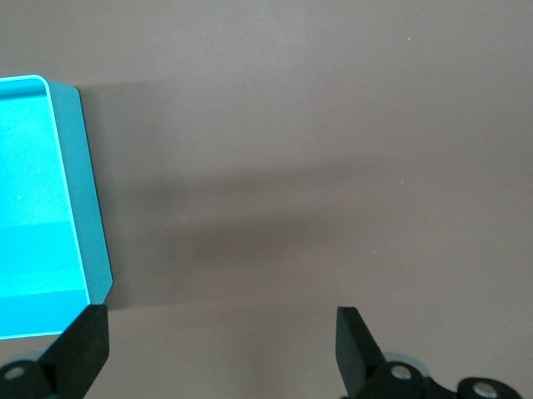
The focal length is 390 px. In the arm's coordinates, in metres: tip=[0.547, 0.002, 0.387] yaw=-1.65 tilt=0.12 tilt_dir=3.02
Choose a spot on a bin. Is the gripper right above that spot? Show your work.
Bin: pixel (6, 203)
Going straight down, the gripper lands at: (241, 163)
Offset right in the picture ~ -0.304 m
Offset up in the picture ~ -0.049 m
Picture right, in the arm's axes = (cos(yaw), sin(yaw)) = (cos(-1.65), sin(-1.65)) = (-0.079, -0.997)
Picture up, in the arm's axes = (-sin(yaw), cos(yaw)) = (0.997, -0.079)
Move = offset right * picture right + offset up * picture up = -0.304 * (-0.079, -0.997) + (-0.049) * (0.997, -0.079) = (-0.025, 0.307) m
Target = tip + move = (0.547, 0.002) + (-0.025, 0.307) = (0.522, 0.309) m
Distance to move = sqrt((-0.025)**2 + 0.307**2) = 0.308 m
Lined up (within 0.02 m)? 0.308 >= 0.02, so no
